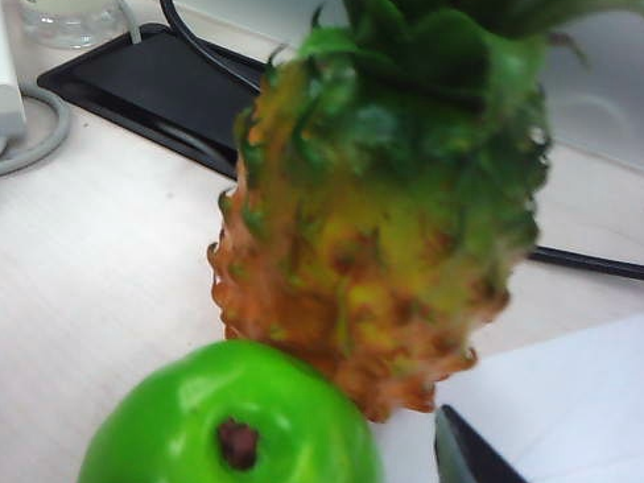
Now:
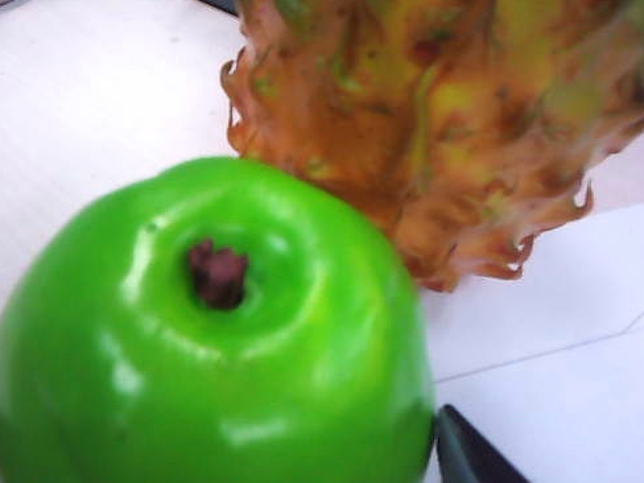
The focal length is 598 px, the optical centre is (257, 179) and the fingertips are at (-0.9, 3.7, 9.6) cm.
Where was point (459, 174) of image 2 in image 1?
[373, 343]
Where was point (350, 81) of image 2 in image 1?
[295, 278]
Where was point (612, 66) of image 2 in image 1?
[463, 277]
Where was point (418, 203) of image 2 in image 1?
[347, 361]
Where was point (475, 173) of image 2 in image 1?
[384, 342]
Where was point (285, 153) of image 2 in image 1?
[254, 318]
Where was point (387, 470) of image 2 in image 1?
out of view
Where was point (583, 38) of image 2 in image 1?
[439, 263]
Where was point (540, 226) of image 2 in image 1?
[440, 375]
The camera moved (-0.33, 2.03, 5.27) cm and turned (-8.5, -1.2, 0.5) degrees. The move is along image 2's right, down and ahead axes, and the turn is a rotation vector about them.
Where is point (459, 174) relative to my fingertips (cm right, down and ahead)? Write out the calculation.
Same point in image 1: (373, 343)
Lens distortion: small
With the camera's turn undone = (373, 343) rotated by (8.5, 1.2, -0.5) degrees = (384, 250)
Disparity in y = 250 - 174 = 76 px
Pixels from centre = 250 - 179 = 71 px
Depth = (focal length · move down - pixels from centre · move ahead) / disparity = (598 · 2.03 - 71 · 5.27) / 76 = (1213.94 - 374.17) / 76 = 839.77 / 76 = 11.0 cm
Right of the camera = (x - centre x) · depth / focal length = (459 - 257) · 11.0 / 598 = 3.7 cm
Down from the camera = (y - centre y) · depth / focal length = (174 - 179) · 11.0 / 598 = -0.1 cm
Offset = (right, down, depth) - fingertips = (3.7, -0.1, 11.0) - (-0.9, 3.7, 9.6) = (4.6, -3.8, 1.4) cm
Between the fingers? no
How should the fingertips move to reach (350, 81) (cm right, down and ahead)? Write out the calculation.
Same point in image 1: (295, 278)
Lens distortion: small
With the camera's turn undone = (295, 278) rotated by (8.5, 1.2, -0.5) degrees = (307, 188)
Disparity in y = 188 - 81 = 107 px
Pixels from centre = 188 - 179 = 9 px
Depth = (focal length · move down - pixels from centre · move ahead) / disparity = (598 · 2.03 - 9 · 5.27) / 107 = (1213.94 - 47.43) / 107 = 1166.51 / 107 = 10.9 cm
Right of the camera = (x - centre x) · depth / focal length = (350 - 257) · 10.9 / 598 = 1.7 cm
Down from the camera = (y - centre y) · depth / focal length = (81 - 179) · 10.9 / 598 = -1.8 cm
Offset = (right, down, depth) - fingertips = (1.7, -1.8, 10.9) - (-0.9, 3.7, 9.6) = (2.6, -5.5, 1.3) cm
Between the fingers? no
